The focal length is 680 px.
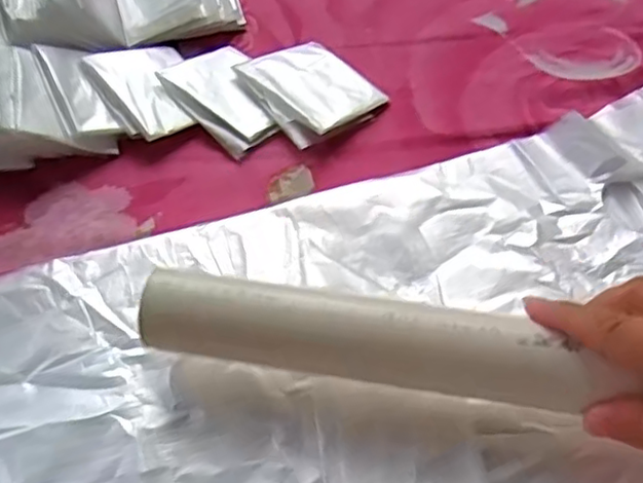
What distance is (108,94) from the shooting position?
17.34 inches

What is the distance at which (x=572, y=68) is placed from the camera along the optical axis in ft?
1.536

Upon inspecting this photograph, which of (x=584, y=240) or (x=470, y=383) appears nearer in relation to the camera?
(x=470, y=383)

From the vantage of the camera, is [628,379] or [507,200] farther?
[507,200]

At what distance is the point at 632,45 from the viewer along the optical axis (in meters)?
0.481

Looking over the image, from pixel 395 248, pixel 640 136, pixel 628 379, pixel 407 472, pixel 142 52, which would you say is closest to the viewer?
pixel 628 379

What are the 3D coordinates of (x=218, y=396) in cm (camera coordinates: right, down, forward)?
(-5.0, 7.5, 32.9)

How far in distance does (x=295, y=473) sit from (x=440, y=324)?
0.094 m

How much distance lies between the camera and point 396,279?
0.364 m

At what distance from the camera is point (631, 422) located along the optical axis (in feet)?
0.882

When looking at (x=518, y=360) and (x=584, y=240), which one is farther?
(x=584, y=240)

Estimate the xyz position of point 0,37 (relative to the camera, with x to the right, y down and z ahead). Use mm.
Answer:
(-213, -135, 448)

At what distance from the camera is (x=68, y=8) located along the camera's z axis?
1.500ft

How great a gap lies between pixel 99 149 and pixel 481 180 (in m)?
0.239

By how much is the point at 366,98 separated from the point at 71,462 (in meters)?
0.279

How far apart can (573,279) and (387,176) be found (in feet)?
0.399

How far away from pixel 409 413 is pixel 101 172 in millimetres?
245

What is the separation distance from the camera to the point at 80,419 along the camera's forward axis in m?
0.322

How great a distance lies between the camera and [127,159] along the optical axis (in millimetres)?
430

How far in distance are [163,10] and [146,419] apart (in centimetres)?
29.7

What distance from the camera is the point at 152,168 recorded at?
0.427 m

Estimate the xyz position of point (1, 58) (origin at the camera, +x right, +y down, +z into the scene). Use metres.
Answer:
(-0.207, -0.118, 0.436)

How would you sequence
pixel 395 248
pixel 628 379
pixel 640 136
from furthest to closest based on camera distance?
pixel 640 136, pixel 395 248, pixel 628 379
